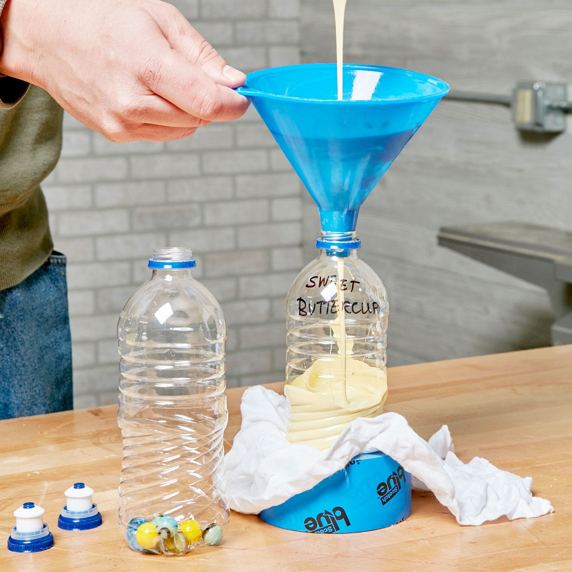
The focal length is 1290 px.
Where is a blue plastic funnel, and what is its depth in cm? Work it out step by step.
Location: (341, 127)
Opposite edges: (271, 132), (425, 118)
Size in the image = √((425 - 271)² + (132 - 118)²) = 155 px
Physical size ≈ 11.2 cm
Distance = focal length · physical size / size in the image = 1290 · 11.2 / 155 = 93.2 cm
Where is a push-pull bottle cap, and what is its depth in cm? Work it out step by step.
Location: (30, 530)
Opposite edges: (30, 502), (30, 551)
Size in the image = 551 - 502 = 49 px
Physical size ≈ 3.4 cm
Distance = focal length · physical size / size in the image = 1290 · 3.4 / 49 = 89.5 cm
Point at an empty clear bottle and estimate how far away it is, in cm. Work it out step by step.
Location: (172, 410)
Opposite edges: (172, 248), (172, 552)
Size in the image = 552 - 248 = 304 px
Physical size ≈ 23.1 cm
Distance = focal length · physical size / size in the image = 1290 · 23.1 / 304 = 98.0 cm
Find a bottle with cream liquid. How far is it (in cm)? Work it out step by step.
Location: (334, 343)
Opposite edges: (325, 449), (344, 233)
Size in the image = √((344 - 325)² + (449 - 233)²) = 217 px
Physical size ≈ 16.5 cm
Distance = focal length · physical size / size in the image = 1290 · 16.5 / 217 = 98.1 cm
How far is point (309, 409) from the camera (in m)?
0.96
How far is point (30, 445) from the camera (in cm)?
109.2
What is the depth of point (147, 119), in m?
0.94
